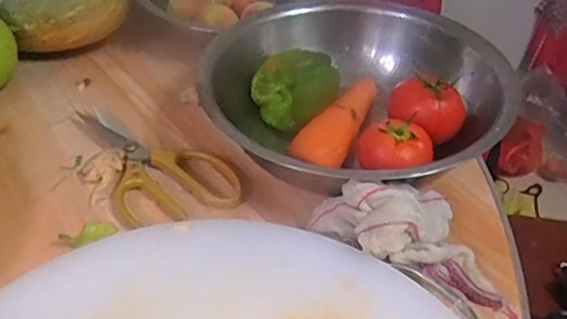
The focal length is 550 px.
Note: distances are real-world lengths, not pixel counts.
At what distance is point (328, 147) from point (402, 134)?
6.9cm

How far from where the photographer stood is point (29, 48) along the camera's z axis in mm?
663

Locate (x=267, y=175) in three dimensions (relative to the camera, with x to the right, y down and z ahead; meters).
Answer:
(-0.015, 0.016, 0.527)

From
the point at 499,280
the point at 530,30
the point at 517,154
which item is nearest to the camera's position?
the point at 499,280

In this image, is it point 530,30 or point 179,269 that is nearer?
point 179,269

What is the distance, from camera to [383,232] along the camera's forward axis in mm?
415

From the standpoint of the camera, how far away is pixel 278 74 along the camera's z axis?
1.880 feet

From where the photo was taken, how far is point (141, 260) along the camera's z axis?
0.406 m

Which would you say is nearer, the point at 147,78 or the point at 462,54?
the point at 462,54

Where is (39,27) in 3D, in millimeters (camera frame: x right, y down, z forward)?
(-290, -157, 653)

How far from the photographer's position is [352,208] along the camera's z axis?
439 mm

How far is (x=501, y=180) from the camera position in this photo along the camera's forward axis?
1.487 metres

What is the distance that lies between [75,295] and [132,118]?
0.266 m

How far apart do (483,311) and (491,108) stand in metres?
0.208

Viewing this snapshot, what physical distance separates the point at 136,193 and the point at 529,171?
125.4 cm

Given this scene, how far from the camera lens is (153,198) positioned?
0.518 m

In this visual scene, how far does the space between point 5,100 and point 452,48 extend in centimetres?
50.8

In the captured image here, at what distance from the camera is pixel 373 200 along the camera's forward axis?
0.424 metres

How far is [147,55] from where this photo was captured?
0.716m

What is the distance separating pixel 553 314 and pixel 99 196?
0.607m

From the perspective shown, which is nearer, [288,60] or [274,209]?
[274,209]

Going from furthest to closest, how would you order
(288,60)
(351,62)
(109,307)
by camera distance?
(351,62) → (288,60) → (109,307)

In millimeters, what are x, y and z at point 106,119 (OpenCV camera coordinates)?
(-199, -45, 617)
